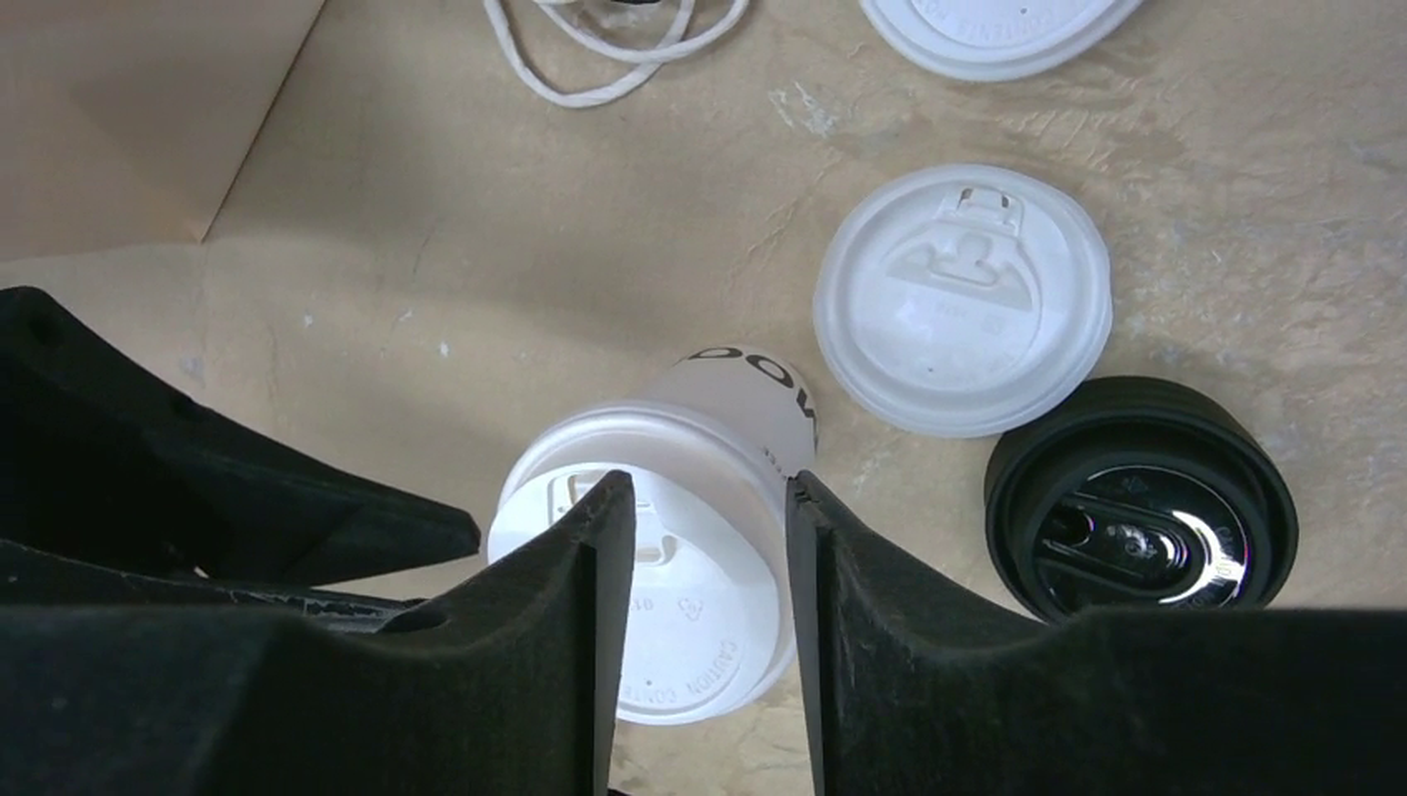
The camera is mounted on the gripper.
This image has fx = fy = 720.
Is the white-lidded paper cup at [710, 435] sitting left or right of the white lid at [964, 302] in the photo? Answer: left
Estimate the width of the white lid at [964, 302]: is it below 0.2 meters? Write 1 for yes and 0 for no. Answer: 1
Image question: is the white-lidded paper cup at [710, 435] up or down from the white lid at [964, 302]? Answer: down
